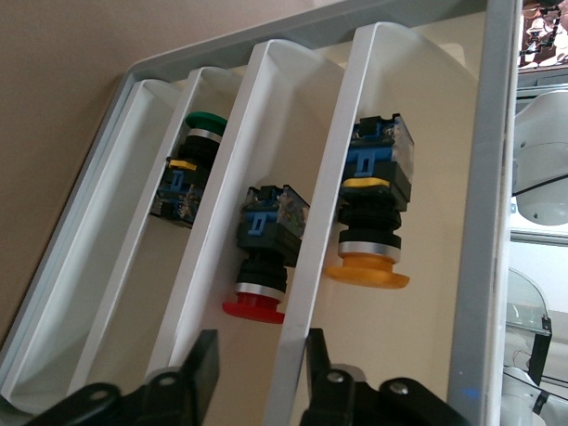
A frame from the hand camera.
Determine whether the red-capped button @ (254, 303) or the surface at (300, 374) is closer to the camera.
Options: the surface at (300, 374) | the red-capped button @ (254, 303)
the surface at (300, 374)
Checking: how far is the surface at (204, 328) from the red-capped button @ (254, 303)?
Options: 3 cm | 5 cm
3 cm
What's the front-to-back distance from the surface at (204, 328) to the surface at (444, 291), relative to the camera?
6 cm
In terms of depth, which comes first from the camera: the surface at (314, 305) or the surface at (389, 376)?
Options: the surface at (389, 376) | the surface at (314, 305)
the surface at (314, 305)
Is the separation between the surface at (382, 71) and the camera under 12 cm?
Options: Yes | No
No
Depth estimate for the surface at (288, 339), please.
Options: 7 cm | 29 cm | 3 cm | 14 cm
14 cm
